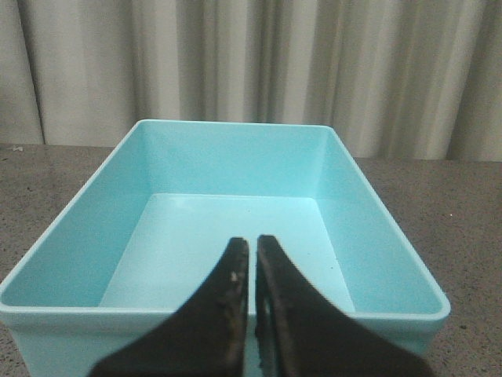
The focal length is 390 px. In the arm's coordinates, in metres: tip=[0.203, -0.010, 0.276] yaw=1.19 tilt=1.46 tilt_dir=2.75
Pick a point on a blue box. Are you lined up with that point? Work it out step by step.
Blue box: at (182, 188)
Going straight down, the gripper lands: below the image
Gap right in the image ≈ -0.067 m
Gap up in the image ≈ 0.339 m
Image right, in the arm's axes = (cos(yaw), sin(yaw)) = (cos(1.19), sin(1.19)) = (0.372, 0.928)
Image up, in the arm's axes = (-sin(yaw), cos(yaw)) = (-0.928, 0.372)
Move = gap right × image right + gap up × image up = -0.067 × (0.372, 0.928) + 0.339 × (-0.928, 0.372) = (-0.340, 0.064) m
Goal = tip + move = (0.203, -0.010) + (-0.340, 0.064) = (-0.137, 0.054) m
Length of the move = √((-0.340)² + 0.064²) = 0.346 m
Lined up (within 0.02 m)? 0.346 ≥ 0.02, so no
